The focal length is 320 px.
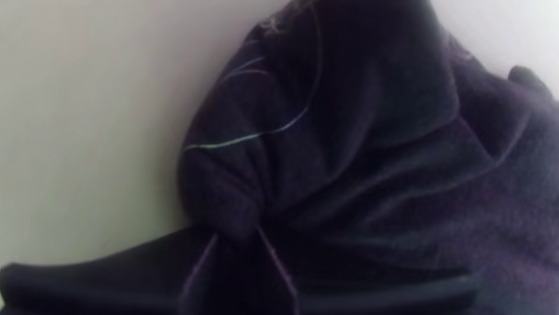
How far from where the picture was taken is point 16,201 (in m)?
0.095

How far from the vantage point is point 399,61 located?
0.090 metres

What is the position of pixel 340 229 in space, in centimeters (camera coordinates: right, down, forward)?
(1.9, 2.3, 9.8)

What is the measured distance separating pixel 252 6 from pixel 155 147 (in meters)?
0.056

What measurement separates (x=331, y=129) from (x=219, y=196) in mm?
38

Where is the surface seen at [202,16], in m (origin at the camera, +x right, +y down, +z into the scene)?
(-0.024, -0.045, 0.093)

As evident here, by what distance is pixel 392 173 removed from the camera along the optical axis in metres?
0.099

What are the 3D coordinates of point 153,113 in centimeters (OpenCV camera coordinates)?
(-4.0, -1.4, 9.6)

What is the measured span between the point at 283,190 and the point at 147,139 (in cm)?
4.7

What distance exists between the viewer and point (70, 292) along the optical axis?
0.112ft

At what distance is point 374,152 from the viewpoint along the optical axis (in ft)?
0.322

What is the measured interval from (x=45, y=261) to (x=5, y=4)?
4.25 inches

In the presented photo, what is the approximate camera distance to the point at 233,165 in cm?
8.9

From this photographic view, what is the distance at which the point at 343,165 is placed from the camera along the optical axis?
0.313 feet

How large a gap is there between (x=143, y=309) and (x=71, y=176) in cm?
8.3

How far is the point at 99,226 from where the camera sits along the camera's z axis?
10.1cm

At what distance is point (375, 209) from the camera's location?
100 millimetres

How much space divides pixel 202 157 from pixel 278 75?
0.106 ft
